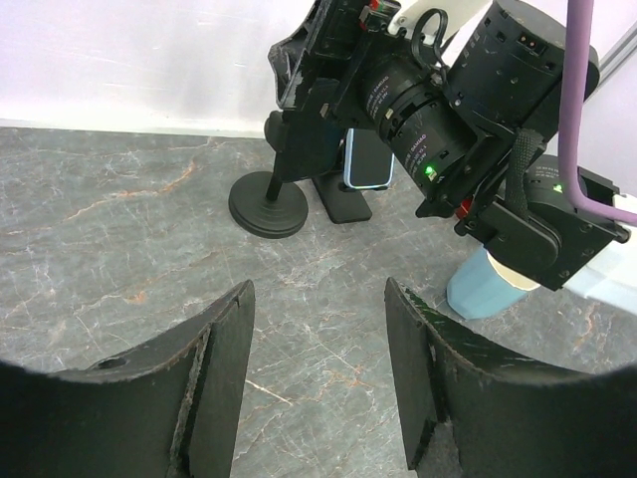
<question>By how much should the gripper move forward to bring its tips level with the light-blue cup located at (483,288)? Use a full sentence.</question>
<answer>To be level with the light-blue cup located at (483,288), the gripper must still advance 183 millimeters.</answer>
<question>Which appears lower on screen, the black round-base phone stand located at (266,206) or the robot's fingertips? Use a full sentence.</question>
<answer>In the photo, the robot's fingertips appear lower than the black round-base phone stand located at (266,206).</answer>
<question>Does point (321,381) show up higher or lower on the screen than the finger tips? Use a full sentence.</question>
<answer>Point (321,381) is lower in the 2D image.</answer>
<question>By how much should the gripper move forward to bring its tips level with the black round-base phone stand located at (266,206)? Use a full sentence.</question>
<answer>To be level with the black round-base phone stand located at (266,206), the gripper must still advance 293 millimeters.</answer>
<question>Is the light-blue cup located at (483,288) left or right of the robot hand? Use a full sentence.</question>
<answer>From the hand's current position, the light-blue cup located at (483,288) is to the right.</answer>
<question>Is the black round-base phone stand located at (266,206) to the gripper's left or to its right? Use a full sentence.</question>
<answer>The lateral correction needed for the black round-base phone stand located at (266,206) is to the left.</answer>
